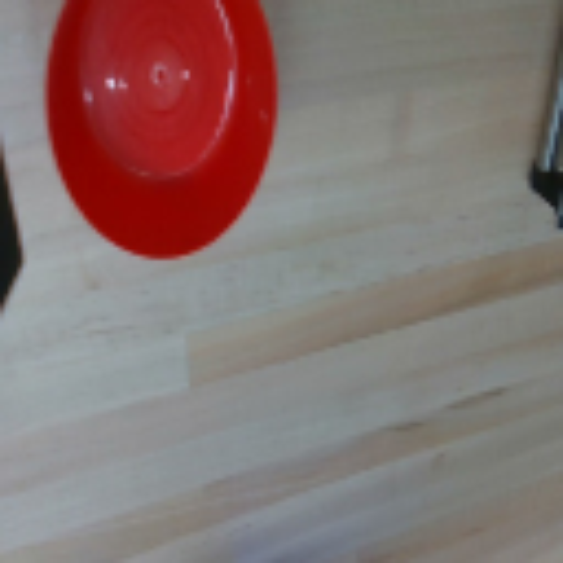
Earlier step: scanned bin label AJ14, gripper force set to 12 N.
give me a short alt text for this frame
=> Red dish on a wooden surface
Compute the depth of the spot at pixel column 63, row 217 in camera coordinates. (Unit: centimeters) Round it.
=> 32 cm.
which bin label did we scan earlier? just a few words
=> Bin label AJ14
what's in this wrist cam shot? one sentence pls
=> A shiny red dish sits on a pale wooden surface, with dark objects partly visible at the left and right edges.
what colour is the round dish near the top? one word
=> Red
